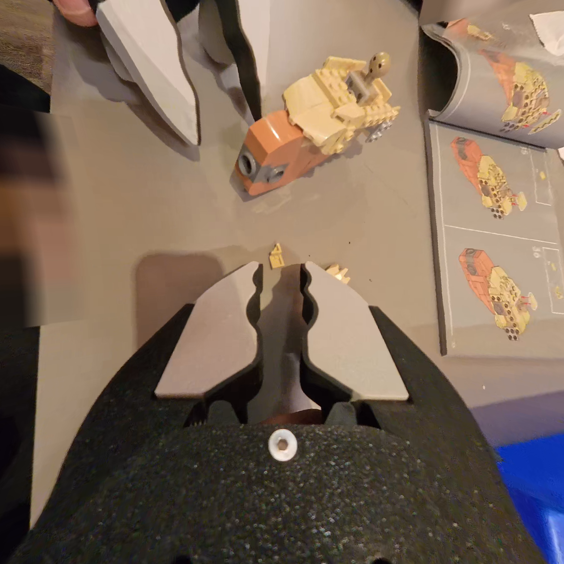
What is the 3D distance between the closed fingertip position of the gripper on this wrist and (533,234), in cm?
22.3

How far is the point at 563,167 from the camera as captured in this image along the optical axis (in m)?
0.228

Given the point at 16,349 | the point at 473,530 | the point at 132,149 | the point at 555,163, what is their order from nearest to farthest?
1. the point at 473,530
2. the point at 16,349
3. the point at 132,149
4. the point at 555,163

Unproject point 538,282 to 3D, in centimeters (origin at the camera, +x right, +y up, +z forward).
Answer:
(20.9, -0.1, 19.2)

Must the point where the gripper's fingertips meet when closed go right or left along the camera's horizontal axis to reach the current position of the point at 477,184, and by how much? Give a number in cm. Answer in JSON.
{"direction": "right", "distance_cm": 16.2}

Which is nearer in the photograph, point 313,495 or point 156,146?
point 313,495

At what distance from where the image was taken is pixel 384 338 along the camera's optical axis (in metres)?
0.081

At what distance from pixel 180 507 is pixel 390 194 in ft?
0.663

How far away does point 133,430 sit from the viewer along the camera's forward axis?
5.5 centimetres

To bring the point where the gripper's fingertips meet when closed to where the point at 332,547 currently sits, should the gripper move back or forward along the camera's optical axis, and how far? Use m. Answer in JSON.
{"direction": "back", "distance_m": 0.106}

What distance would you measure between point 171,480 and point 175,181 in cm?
15.2

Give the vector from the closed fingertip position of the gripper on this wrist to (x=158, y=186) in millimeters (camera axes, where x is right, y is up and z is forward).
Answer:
(-76, 49, 2)

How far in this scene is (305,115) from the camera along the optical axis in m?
0.116

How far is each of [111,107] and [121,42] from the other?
0.063 meters

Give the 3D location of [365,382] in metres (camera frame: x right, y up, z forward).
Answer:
(0.023, -0.028, 0.067)

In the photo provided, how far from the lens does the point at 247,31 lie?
0.410 feet

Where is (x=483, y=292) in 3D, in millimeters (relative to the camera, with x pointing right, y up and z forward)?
(153, -8, 179)

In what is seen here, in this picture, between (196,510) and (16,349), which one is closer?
(196,510)

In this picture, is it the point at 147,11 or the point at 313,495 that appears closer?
the point at 313,495

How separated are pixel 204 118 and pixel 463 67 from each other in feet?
0.616

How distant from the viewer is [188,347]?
75 millimetres

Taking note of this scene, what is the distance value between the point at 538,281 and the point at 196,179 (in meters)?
0.275

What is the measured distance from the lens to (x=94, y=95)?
147 millimetres

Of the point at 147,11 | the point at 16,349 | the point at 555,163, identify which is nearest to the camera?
the point at 147,11

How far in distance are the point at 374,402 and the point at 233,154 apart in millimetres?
164

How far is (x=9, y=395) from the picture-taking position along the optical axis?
122 millimetres

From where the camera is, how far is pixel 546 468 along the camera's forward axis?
0.416ft
